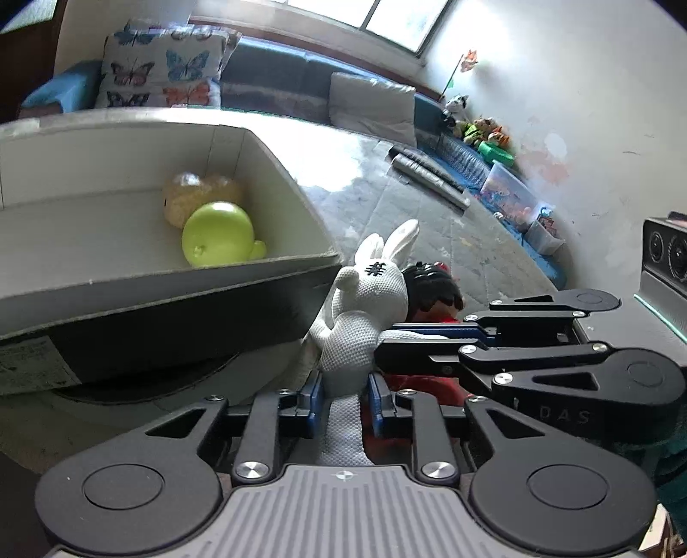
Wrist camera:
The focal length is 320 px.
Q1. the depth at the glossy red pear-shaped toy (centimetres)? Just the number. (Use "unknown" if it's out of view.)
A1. unknown

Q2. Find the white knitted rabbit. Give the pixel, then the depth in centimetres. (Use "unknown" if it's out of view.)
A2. (x=366, y=316), 18.4 cm

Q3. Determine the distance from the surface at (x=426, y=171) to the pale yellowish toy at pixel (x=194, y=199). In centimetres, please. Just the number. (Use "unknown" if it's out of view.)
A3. 47.4

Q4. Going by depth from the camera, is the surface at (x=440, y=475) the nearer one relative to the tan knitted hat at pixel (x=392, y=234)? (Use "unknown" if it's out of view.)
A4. unknown

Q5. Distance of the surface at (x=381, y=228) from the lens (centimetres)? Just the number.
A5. 36.3

